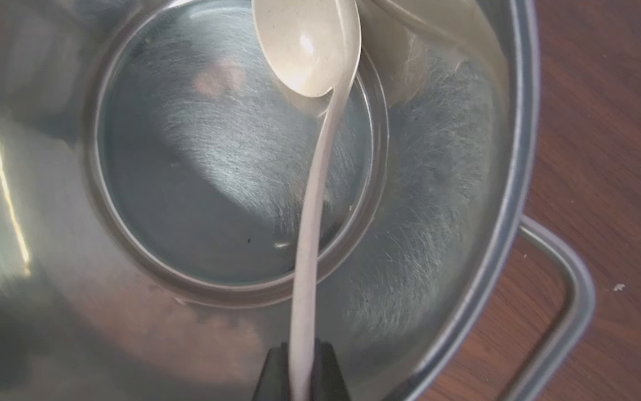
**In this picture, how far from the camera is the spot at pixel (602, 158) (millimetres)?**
293 millimetres

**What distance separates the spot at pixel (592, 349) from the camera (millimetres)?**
310 millimetres

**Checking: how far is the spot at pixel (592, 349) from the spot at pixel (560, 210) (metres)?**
0.125 metres

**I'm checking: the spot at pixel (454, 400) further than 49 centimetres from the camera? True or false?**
False

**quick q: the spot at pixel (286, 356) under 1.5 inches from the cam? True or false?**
False

